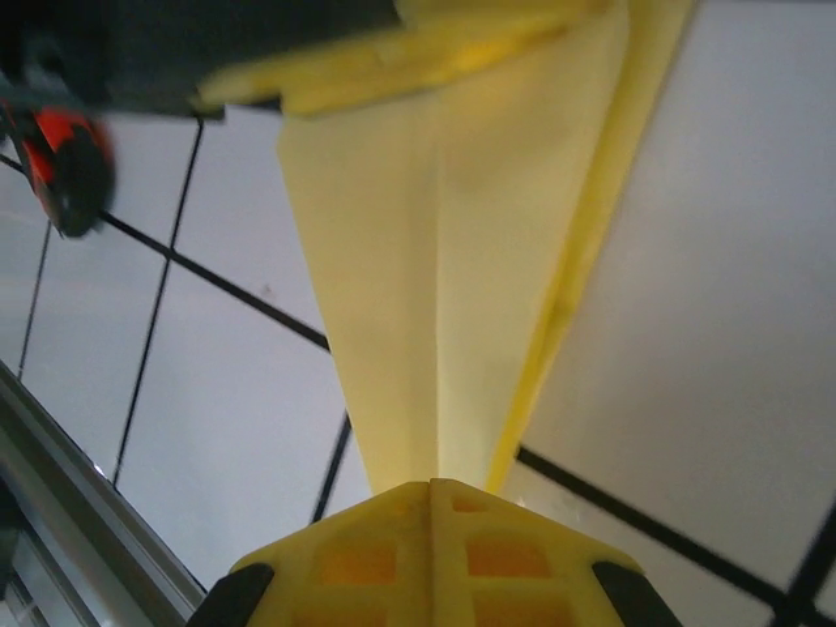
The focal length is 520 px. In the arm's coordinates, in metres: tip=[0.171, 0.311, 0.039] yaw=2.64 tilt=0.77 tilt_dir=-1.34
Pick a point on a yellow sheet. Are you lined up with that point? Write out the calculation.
Yellow sheet: at (453, 205)
Where the gripper would land if lowered straight down: (487, 483)
Error right in the picture: about -0.004 m
Error up in the picture: about 0.061 m
Picture right, in the arm's axes = (cos(yaw), sin(yaw)) = (cos(2.64), sin(2.64)) = (-0.877, 0.481)
Picture up, in the arm's axes = (-sin(yaw), cos(yaw)) = (-0.481, -0.877)
Move = error right * picture right + error up * picture up = -0.004 * (-0.877, 0.481) + 0.061 * (-0.481, -0.877) = (-0.026, -0.055) m
Target = tip + move = (0.171, 0.311) + (-0.026, -0.055) = (0.145, 0.256) m
Distance to move = sqrt((-0.026)^2 + (-0.055)^2) = 0.061 m
Lined up (within 0.02 m)? 0.061 >= 0.02, so no
